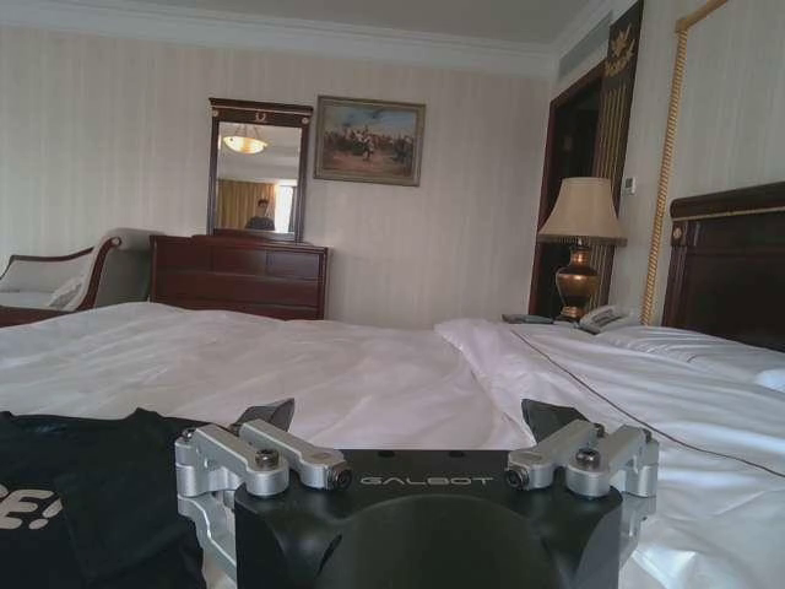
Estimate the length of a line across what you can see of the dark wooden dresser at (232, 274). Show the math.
Real size ≈ 114.9 cm
Edges: (152, 266), (325, 284)
Size in the image = √((325 − 152)² + (284 − 266)²) = 174 px
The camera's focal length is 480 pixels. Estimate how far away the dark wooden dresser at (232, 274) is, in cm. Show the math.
Depth = focal length × real size ÷ size in the image = 480 × 114.9 ÷ 174 = 317.0 cm
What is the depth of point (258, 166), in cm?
356.9
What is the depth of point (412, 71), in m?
3.586
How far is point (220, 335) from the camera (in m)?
1.259
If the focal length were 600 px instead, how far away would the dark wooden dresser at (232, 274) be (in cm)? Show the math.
Depth = focal length × real size ÷ size in the image = 600 × 114.9 ÷ 174 = 396.2 cm
